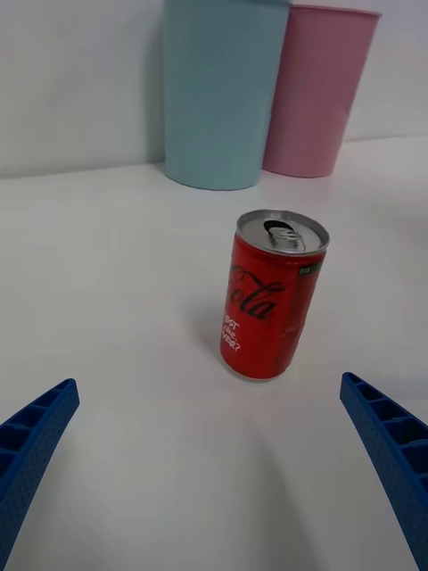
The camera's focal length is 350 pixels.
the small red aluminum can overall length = 111mm
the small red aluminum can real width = 49mm
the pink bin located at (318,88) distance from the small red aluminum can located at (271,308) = 442mm
